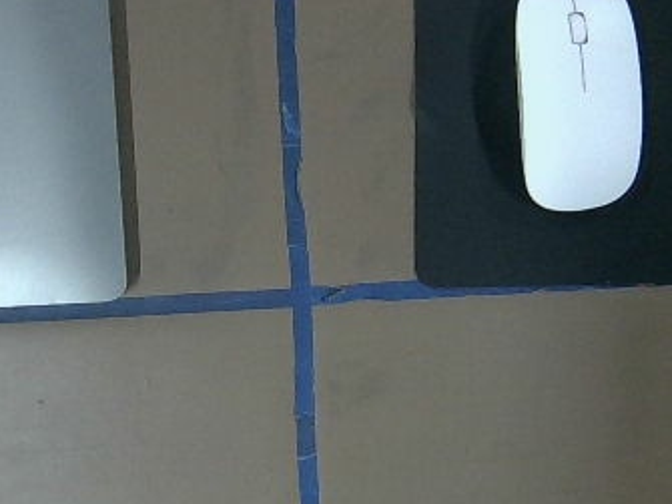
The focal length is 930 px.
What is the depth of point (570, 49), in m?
0.440
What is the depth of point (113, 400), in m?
0.484
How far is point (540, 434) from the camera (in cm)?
48.8
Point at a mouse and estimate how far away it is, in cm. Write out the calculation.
Location: (576, 37)
Endpoints: (518, 97), (640, 90)
Apparent size = sqrt((640 - 518)^2 + (97 - 90)^2) = 122 px
Actual size: about 5.8 cm
Depth = focal length * actual size / apparent size = 930 * 5.8 / 122 = 44.2 cm
